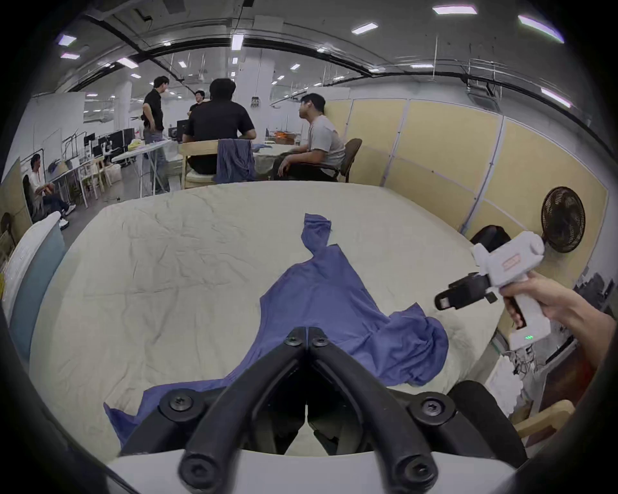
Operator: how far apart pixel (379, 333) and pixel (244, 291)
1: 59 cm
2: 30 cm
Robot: 2: 30 cm
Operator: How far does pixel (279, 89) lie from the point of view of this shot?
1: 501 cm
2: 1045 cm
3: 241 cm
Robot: 1: 501 cm
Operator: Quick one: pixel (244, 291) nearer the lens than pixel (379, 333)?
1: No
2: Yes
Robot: 1: No
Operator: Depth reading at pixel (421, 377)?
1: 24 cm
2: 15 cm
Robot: 1: 24 cm
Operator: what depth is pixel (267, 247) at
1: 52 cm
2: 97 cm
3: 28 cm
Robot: 1: 52 cm
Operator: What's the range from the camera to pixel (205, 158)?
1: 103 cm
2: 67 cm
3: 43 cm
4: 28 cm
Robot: 1: 103 cm
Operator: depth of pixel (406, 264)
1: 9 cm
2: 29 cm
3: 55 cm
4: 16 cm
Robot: 3: 55 cm
